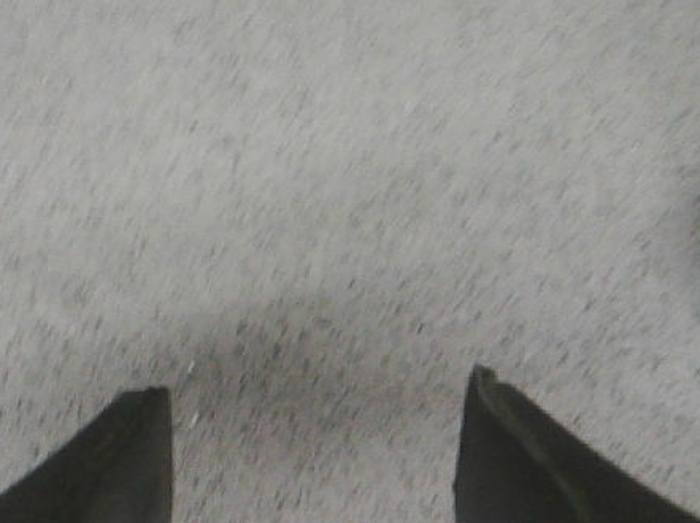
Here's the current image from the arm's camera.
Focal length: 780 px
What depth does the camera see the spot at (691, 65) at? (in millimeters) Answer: 383 millimeters from the camera.
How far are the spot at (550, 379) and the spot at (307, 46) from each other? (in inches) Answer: Around 7.5 inches.
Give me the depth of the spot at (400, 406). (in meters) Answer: The camera is 0.329 meters from the spot at (400, 406).
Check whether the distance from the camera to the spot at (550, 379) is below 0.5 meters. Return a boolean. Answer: True
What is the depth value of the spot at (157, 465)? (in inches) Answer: 4.3 inches.
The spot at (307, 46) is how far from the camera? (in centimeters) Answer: Roughly 37.3 centimeters.
